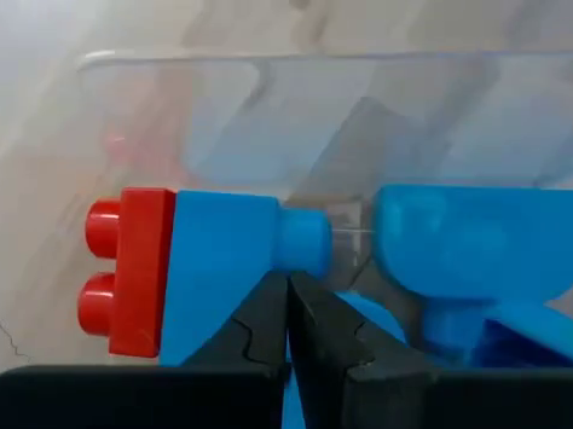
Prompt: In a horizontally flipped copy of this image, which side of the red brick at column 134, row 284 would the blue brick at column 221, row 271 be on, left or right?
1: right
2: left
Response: 2

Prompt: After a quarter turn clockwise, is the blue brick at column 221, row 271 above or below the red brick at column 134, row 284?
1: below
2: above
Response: 1

